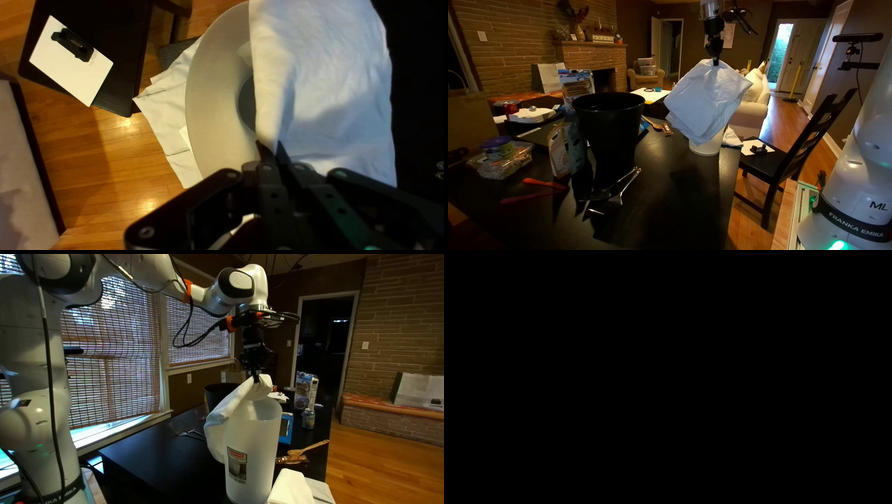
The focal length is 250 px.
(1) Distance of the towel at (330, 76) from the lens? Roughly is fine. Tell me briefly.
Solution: About 0.2 metres.
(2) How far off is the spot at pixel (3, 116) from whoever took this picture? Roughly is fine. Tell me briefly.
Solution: That's 1.4 metres.
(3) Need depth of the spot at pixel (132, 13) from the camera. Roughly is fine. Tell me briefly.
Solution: Its depth is about 0.9 metres.
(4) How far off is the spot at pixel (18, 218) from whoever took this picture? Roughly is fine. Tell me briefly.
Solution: The camera is 1.4 metres from the spot at pixel (18, 218).
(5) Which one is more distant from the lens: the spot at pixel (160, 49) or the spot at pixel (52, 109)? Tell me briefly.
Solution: Probably the spot at pixel (52, 109).
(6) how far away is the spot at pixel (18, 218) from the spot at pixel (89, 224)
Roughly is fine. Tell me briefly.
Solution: Roughly 0.4 metres in a straight line.
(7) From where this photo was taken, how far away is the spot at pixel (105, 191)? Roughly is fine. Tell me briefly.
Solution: Estimated at 1.6 metres.
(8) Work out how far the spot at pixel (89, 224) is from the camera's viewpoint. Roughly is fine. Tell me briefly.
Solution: It's about 1.7 metres away.
